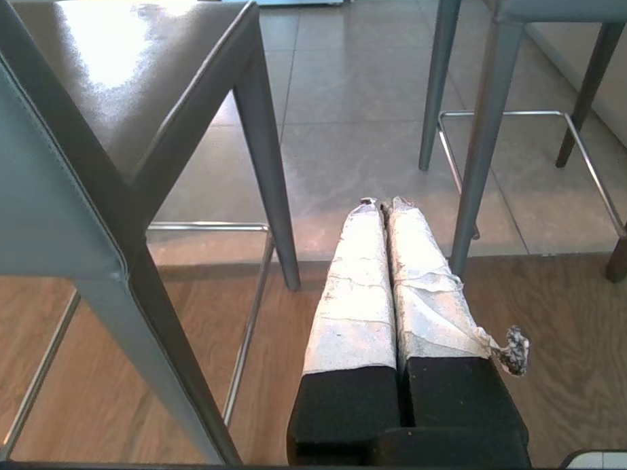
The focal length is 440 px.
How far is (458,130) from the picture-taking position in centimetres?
141.0

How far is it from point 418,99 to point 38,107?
150.3 cm

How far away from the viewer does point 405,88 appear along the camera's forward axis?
1.621 m

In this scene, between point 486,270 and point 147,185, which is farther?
point 486,270

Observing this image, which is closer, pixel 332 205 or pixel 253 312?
pixel 253 312

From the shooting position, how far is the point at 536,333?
2.808ft

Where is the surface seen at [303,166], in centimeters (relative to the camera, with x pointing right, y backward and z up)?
(-2.5, -131.7, 20.6)

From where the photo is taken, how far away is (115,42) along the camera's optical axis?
1.531 ft

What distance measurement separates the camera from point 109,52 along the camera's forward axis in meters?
0.447

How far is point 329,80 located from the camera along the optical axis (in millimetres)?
1700

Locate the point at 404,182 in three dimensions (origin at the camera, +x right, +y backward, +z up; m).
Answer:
(0.260, -1.227, 0.149)

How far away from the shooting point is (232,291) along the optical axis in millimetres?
987

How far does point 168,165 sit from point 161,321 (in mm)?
122

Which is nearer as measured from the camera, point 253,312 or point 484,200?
point 253,312

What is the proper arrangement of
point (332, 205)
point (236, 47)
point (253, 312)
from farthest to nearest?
point (332, 205) → point (253, 312) → point (236, 47)

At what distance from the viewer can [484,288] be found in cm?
94.7

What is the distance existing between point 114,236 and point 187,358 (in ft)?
0.569

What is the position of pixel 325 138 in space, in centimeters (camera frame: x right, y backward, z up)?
(4.2, -141.3, 31.0)

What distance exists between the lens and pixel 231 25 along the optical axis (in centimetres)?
49.5

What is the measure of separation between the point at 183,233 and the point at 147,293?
82.8cm

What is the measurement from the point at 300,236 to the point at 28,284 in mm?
631

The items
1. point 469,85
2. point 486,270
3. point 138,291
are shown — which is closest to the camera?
point 138,291

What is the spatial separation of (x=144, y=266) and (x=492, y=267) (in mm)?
856
